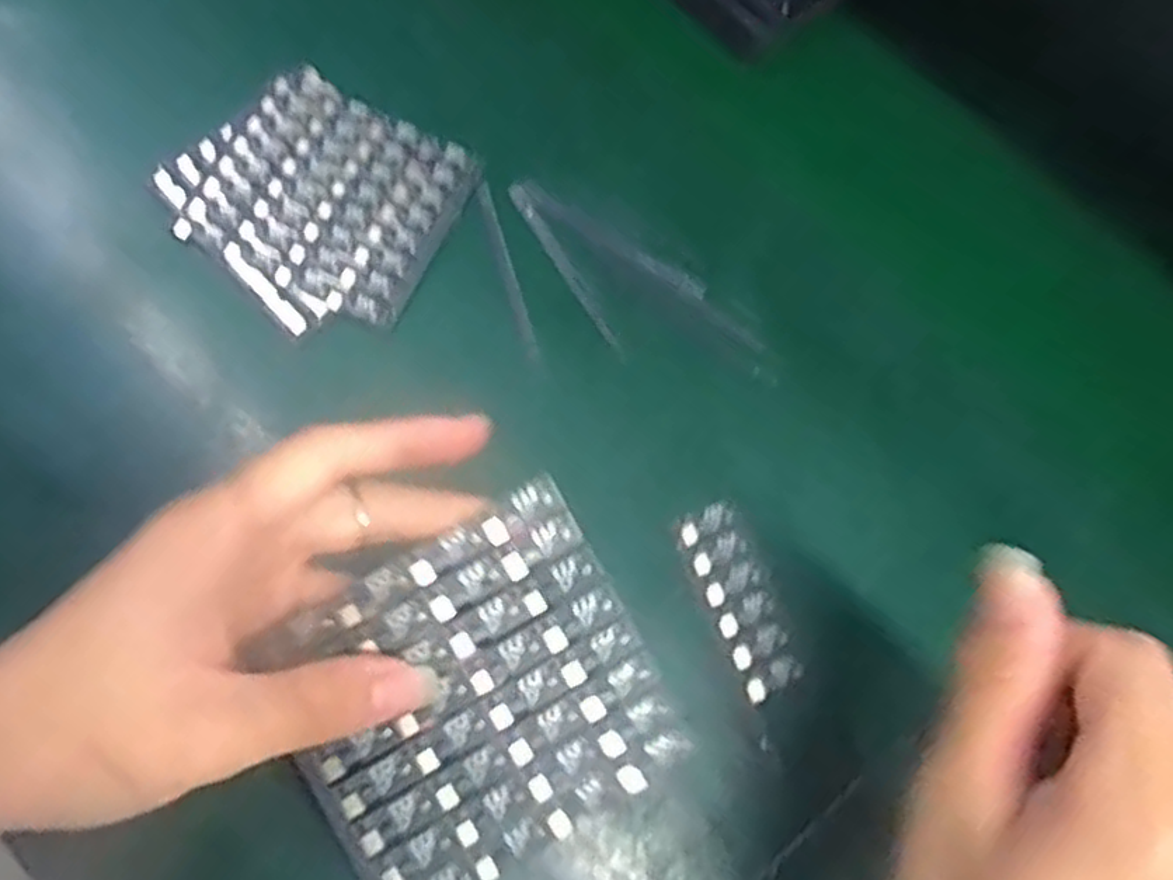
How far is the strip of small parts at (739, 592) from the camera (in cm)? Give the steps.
Edge pixels: (700, 509), (785, 692)
True span ≈ 7.7 cm
Span in the image = √((785 − 700)² + (692 − 509)²) = 202 px
Focal length ≈ 930 px
Distance from the camera = focal length × true span / span in the image = 930 × 7.7 / 202 = 35.5 cm
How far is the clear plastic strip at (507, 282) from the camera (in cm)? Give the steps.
Edge pixels: (479, 181), (536, 364)
True span ≈ 8.4 cm
Span in the image = √((536 − 479)² + (364 − 181)²) = 192 px
Distance from the camera = focal length × true span / span in the image = 930 × 8.4 / 192 = 40.7 cm
